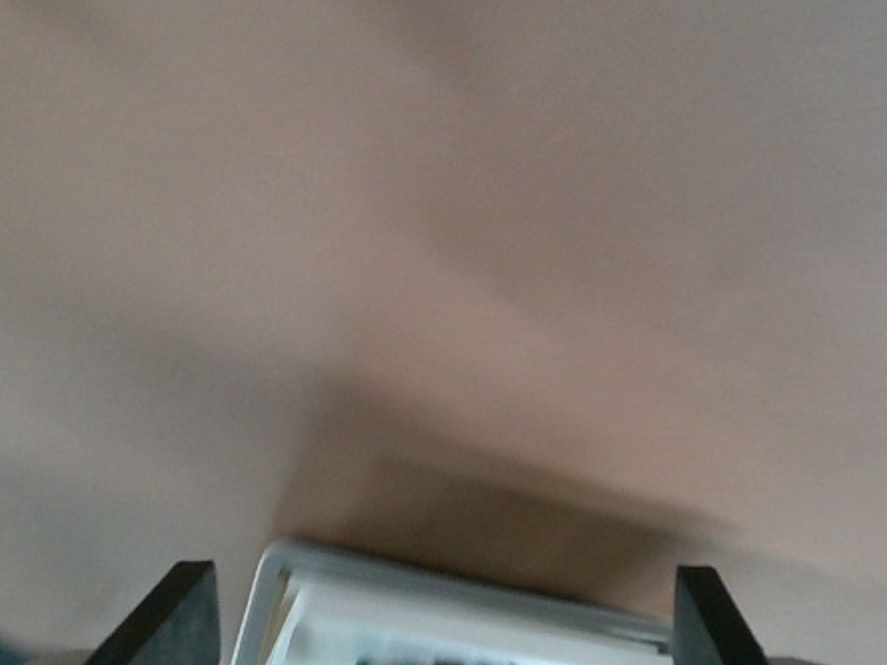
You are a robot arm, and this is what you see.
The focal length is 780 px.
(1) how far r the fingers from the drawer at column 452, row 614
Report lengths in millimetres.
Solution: Looks like 343 mm.
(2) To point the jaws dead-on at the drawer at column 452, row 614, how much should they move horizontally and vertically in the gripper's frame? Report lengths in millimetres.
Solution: You'd move 16 mm to the left and 153 mm down.
